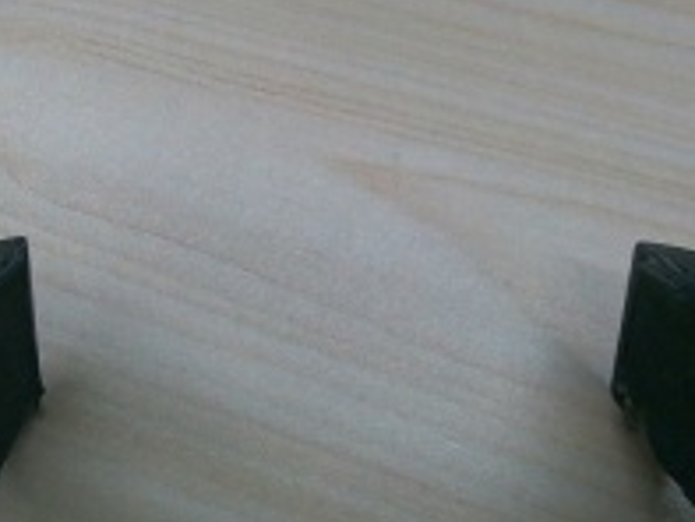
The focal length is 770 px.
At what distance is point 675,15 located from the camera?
14.2cm

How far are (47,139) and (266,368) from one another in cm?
5.2

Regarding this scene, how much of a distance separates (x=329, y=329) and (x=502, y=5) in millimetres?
71

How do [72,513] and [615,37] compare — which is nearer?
[72,513]

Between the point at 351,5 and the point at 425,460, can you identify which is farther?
the point at 351,5

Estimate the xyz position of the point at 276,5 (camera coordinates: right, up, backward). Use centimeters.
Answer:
(-1.3, 4.6, -13.5)

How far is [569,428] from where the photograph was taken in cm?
10.5

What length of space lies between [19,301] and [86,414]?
0.024m

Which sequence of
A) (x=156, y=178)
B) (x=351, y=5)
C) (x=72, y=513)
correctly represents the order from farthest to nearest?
(x=351, y=5) > (x=156, y=178) > (x=72, y=513)

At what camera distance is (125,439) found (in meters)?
0.098

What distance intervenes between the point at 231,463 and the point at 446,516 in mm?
28

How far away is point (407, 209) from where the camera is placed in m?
0.118

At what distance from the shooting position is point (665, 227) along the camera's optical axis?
12.1 centimetres

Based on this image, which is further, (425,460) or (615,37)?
(615,37)

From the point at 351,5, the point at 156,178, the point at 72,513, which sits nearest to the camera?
the point at 72,513

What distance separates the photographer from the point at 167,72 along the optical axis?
0.126m

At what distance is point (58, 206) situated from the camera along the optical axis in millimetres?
113

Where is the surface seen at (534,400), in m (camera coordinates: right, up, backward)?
(0.024, -0.018, -0.107)

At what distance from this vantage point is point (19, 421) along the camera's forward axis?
3.45 inches

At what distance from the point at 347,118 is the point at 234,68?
2.1 centimetres

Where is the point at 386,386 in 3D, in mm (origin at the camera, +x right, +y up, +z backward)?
(5, -17, -105)

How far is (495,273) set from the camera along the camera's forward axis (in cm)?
11.5
